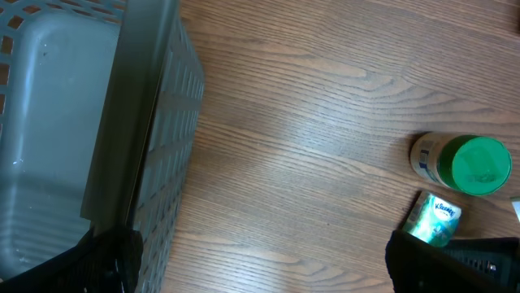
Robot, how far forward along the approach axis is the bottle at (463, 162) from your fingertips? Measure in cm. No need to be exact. The bottle at (463, 162): 18 cm.
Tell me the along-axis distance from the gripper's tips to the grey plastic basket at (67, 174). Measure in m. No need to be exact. Around 0.24 m to go.
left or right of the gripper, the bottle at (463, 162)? Looks like right.
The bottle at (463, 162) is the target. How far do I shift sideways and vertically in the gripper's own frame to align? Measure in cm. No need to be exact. Move 22 cm right and 7 cm down.
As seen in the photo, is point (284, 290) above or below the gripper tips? Point (284, 290) appears below the gripper tips in the photo.
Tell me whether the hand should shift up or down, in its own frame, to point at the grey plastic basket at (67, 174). Go down.
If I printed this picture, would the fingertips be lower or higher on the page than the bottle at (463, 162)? The fingertips are lower in the picture.
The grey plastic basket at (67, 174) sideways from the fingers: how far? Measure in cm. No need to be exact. From here, 27 cm left.
